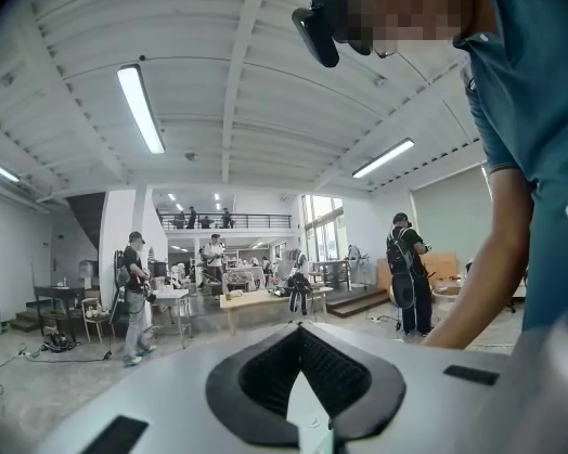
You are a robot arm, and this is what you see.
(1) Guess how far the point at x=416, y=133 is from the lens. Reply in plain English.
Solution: The distance from the camera to the point at x=416, y=133 is 75 inches.
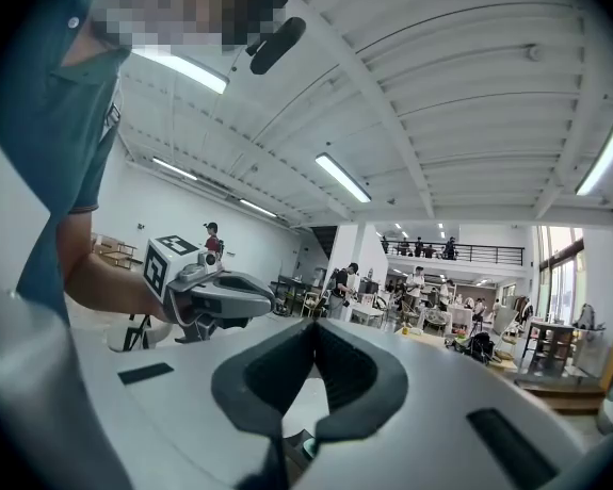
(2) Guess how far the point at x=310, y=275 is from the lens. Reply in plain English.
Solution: The distance from the camera to the point at x=310, y=275 is 207 inches.
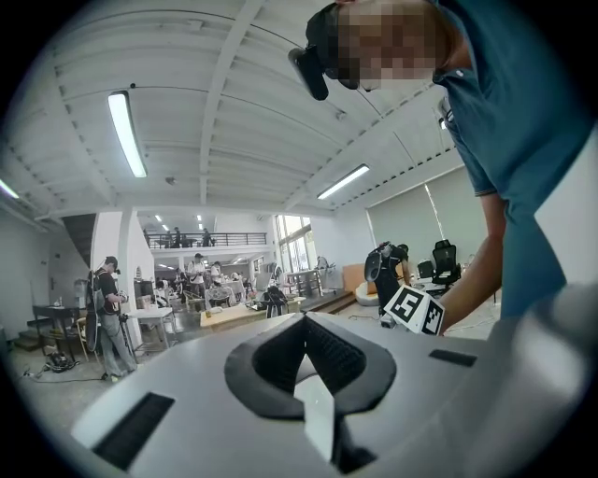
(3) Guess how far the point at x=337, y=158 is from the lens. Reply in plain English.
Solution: The distance from the camera to the point at x=337, y=158 is 80 inches.
